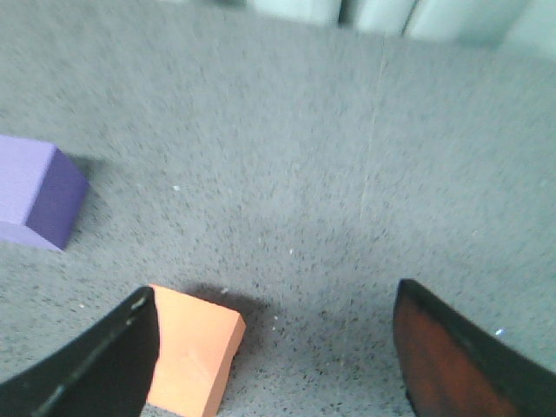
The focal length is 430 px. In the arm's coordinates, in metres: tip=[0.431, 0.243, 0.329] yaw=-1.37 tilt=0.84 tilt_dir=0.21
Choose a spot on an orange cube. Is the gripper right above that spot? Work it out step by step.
Orange cube: pixel (201, 332)
Going straight down, the gripper lands at: (291, 382)
Error right in the image ≈ -0.052 m
Error up in the image ≈ 0.023 m
Image right, in the arm's axes = (cos(yaw), sin(yaw)) = (cos(-1.37), sin(-1.37)) = (0.199, -0.980)
Image up, in the arm's axes = (-sin(yaw), cos(yaw)) = (0.980, 0.199)
Move = error right · image right + error up · image up = -0.052 · (0.199, -0.980) + 0.023 · (0.980, 0.199) = (0.012, 0.056) m
Target = tip + move = (0.431, 0.243) + (0.012, 0.056) = (0.443, 0.299) m
Length of the move = √(0.012² + 0.056²) = 0.057 m
Lined up (within 0.02 m)? 0.057 ≥ 0.02, so no
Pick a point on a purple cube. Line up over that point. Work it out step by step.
Purple cube: pixel (43, 188)
Going straight down, the gripper lands at: (291, 382)
Error right in the image ≈ -0.161 m
Error up in the image ≈ 0.115 m
Image right, in the arm's axes = (cos(yaw), sin(yaw)) = (cos(-1.37), sin(-1.37)) = (0.199, -0.980)
Image up, in the arm's axes = (-sin(yaw), cos(yaw)) = (0.980, 0.199)
Move = error right · image right + error up · image up = -0.161 · (0.199, -0.980) + 0.115 · (0.980, 0.199) = (0.081, 0.181) m
Target = tip + move = (0.431, 0.243) + (0.081, 0.181) = (0.512, 0.424) m
Length of the move = √(0.081² + 0.181²) = 0.198 m
Lined up to begin with (within 0.02 m)? 0.198 ≥ 0.02, so no
